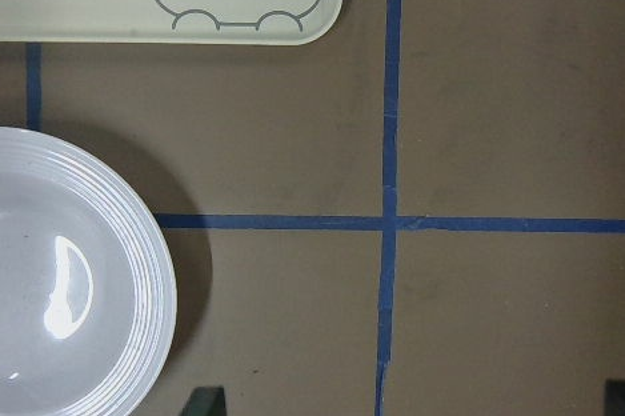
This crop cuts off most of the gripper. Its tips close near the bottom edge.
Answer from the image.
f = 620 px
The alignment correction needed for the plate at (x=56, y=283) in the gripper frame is 22.6 cm left and 4.8 cm down.
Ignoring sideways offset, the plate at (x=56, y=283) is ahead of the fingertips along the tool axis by 26.3 cm.
